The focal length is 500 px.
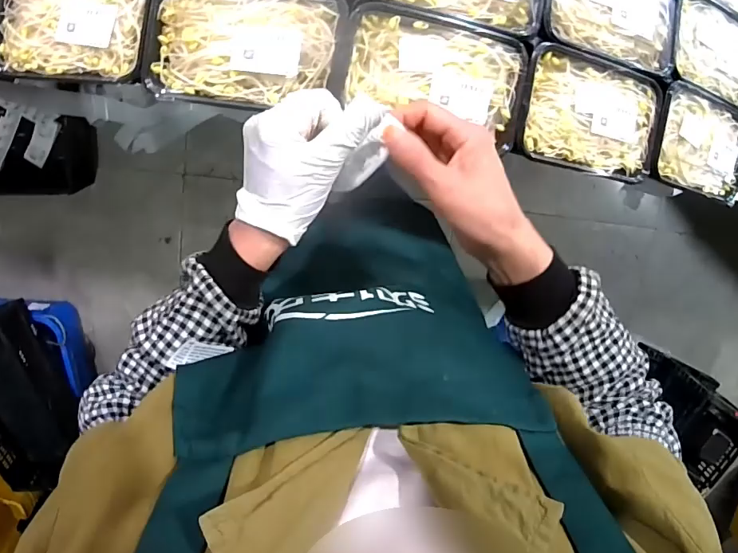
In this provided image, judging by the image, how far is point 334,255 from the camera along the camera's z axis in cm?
53.3

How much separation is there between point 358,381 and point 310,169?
0.134 m

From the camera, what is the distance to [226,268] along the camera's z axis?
0.351 m

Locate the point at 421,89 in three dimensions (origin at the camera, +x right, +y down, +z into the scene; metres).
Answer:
(0.051, -0.171, 0.433)

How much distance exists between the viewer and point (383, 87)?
1.408 feet

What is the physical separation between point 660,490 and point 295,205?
0.284 m

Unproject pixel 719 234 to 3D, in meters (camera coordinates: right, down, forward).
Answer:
(1.444, -0.120, 1.649)

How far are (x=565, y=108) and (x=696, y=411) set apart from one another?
82.3cm

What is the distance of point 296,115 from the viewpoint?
0.974 feet

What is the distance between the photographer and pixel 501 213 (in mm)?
316

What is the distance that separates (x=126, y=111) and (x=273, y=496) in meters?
1.239

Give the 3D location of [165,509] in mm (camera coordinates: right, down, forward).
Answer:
(-99, 122, 215)

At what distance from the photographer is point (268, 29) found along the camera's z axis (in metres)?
0.396

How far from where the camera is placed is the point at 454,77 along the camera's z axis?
43.1 centimetres

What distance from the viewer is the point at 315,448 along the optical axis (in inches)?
9.58

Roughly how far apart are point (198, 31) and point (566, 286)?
0.381m

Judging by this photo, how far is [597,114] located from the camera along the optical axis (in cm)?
46.6
